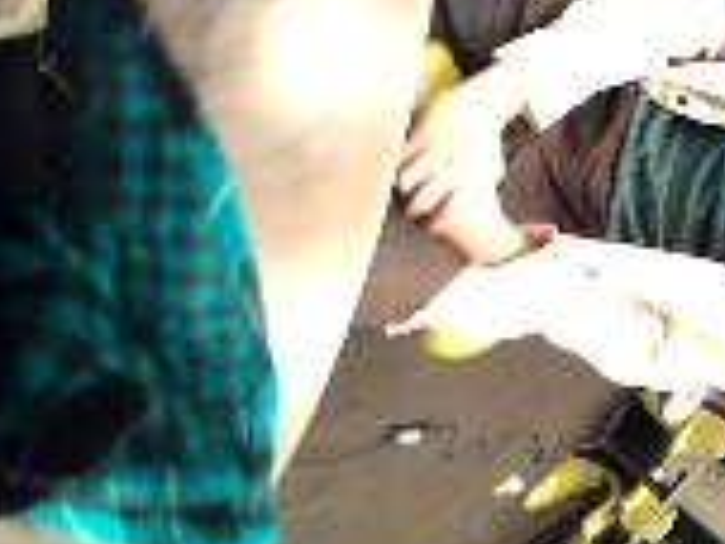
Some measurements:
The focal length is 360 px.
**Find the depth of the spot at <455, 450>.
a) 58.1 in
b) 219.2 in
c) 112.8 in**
a

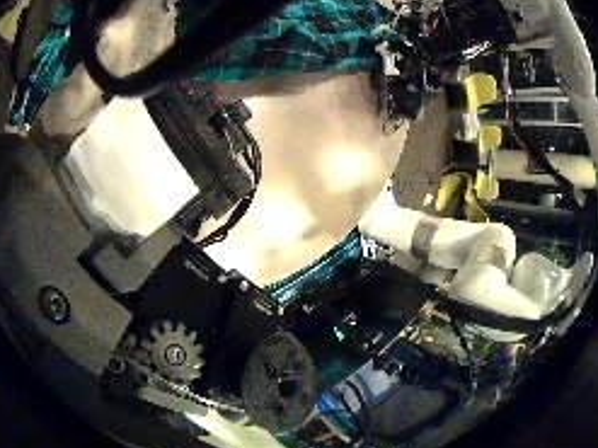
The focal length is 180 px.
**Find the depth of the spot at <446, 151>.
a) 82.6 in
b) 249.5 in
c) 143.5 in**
a

